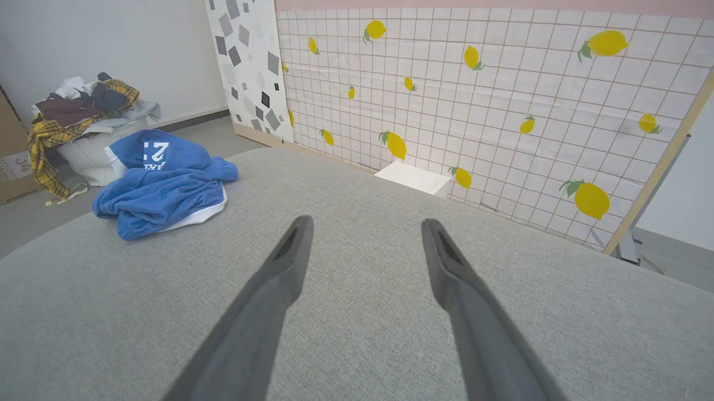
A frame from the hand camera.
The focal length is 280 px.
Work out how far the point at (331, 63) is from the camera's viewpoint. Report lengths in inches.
39.5 inches
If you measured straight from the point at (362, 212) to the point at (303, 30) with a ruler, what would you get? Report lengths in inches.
36.7 inches
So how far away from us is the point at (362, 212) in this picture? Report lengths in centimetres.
37.6 centimetres
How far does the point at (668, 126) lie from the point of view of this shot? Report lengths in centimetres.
54.4 centimetres
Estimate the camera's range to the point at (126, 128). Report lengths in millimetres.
1165 millimetres
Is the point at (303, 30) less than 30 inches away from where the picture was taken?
No
